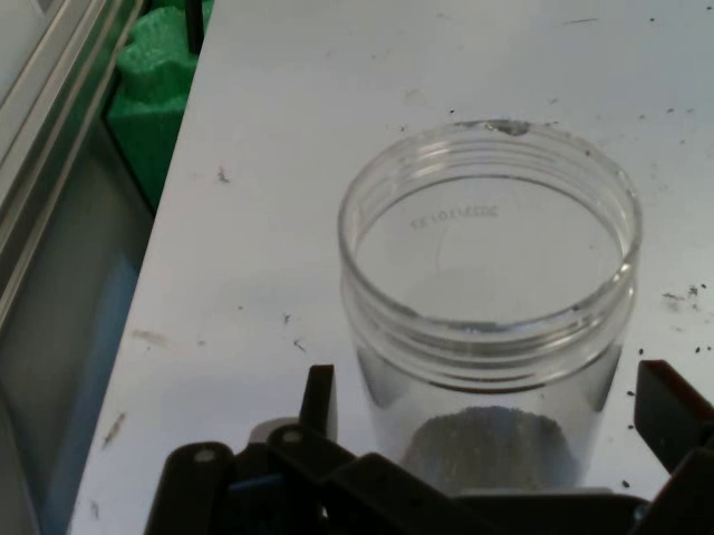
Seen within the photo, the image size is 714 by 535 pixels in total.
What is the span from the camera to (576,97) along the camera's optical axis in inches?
17.56

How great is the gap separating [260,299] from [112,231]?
20.29 inches

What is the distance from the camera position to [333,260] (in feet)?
1.252

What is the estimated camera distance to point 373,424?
309mm

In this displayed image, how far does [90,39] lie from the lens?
0.645 metres

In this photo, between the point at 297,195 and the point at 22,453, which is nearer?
the point at 297,195

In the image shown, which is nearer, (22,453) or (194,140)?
(194,140)

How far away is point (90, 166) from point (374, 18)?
402 millimetres

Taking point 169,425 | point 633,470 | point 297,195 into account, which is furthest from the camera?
point 297,195

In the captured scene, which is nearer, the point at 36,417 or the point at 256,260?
the point at 256,260

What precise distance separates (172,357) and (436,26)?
1.094 ft

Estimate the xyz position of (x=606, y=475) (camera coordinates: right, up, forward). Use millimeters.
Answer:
(103, -85, 281)

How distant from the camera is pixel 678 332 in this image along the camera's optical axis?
0.320 meters

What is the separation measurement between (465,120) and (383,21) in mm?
152

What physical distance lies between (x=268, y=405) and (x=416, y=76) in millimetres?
275

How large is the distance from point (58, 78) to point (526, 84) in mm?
394

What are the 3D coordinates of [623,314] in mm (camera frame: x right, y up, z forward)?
(126, -22, 321)

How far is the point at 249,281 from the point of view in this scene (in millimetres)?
379

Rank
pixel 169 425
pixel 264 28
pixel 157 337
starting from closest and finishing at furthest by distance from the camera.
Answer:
pixel 169 425, pixel 157 337, pixel 264 28

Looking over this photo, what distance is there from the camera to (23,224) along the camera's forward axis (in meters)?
0.501

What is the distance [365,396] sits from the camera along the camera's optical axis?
32.0 centimetres

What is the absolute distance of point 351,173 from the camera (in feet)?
1.404

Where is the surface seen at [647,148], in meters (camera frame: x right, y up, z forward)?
(0.173, 0.072, 0.404)
